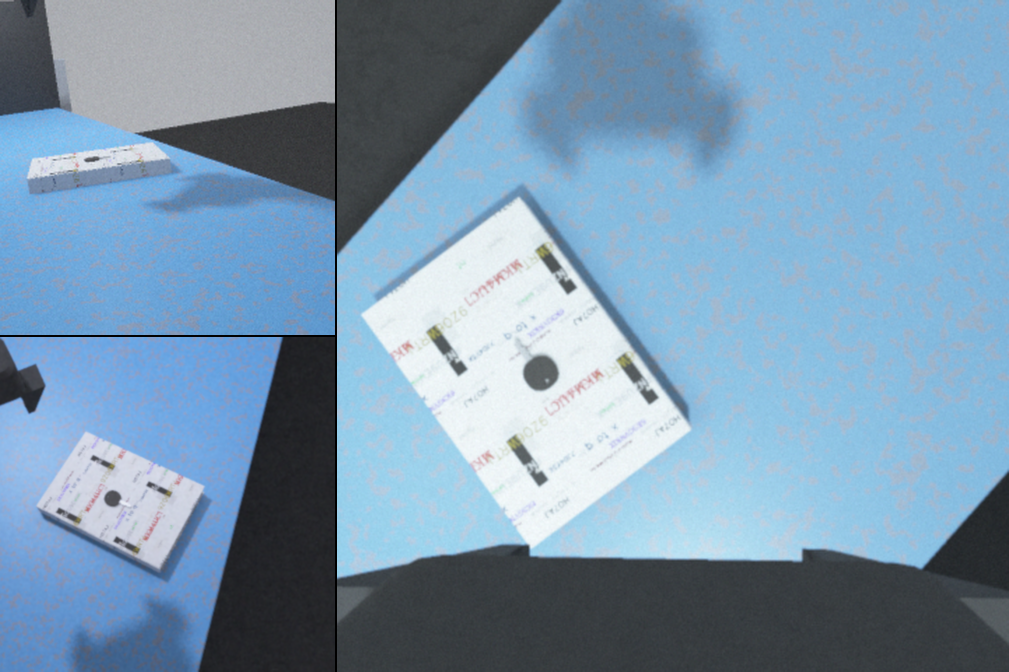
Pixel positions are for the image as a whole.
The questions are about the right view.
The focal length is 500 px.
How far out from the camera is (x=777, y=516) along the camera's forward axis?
41.7cm

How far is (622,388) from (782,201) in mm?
204

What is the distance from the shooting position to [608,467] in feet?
1.284

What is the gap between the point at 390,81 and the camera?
1.151m

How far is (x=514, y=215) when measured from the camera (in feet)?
1.294

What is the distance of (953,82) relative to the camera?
0.425 m

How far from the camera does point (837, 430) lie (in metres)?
0.419

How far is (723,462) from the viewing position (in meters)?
0.417

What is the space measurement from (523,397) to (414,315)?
109mm

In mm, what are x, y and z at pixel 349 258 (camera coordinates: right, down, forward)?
(-274, -66, 418)

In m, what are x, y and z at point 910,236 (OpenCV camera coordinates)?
(0.197, -0.083, 0.422)

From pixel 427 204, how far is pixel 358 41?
1072 millimetres

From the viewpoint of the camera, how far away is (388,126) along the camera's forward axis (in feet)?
3.771
